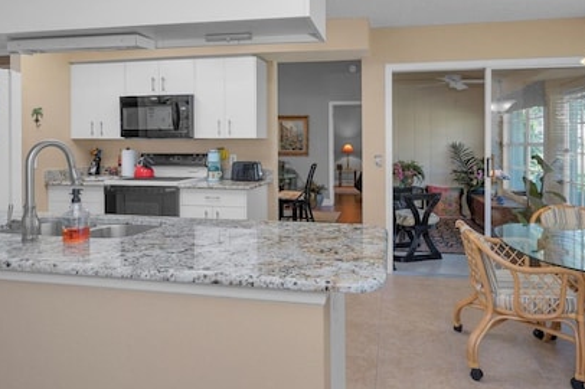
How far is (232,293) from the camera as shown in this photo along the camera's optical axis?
4.70 feet

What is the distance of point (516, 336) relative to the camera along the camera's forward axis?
3.04m

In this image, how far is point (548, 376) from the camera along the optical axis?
2.53m

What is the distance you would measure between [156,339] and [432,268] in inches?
146

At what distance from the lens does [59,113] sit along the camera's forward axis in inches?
194

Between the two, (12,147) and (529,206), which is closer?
(12,147)

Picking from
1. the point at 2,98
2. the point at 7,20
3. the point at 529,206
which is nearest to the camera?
the point at 7,20

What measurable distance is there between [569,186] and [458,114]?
1.30 meters

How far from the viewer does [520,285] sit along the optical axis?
259 cm

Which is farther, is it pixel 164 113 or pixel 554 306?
pixel 164 113

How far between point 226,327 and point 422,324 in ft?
7.17

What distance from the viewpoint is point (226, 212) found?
13.7 ft

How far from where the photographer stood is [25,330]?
64.7 inches

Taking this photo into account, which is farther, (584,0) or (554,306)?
(584,0)

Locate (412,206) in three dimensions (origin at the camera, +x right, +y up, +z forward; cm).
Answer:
(124, -12, 479)

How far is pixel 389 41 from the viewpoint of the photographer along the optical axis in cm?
445

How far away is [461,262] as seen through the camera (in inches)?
194

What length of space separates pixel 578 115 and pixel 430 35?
1.58m

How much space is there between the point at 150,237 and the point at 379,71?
3.27 metres

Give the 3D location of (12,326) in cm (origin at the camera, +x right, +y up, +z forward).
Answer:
(-95, -44, 166)

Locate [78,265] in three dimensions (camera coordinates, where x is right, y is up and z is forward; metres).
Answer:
(-0.65, -0.21, 1.47)

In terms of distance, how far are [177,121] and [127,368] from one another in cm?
309

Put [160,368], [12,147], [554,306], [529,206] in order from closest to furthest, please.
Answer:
1. [160,368]
2. [554,306]
3. [12,147]
4. [529,206]
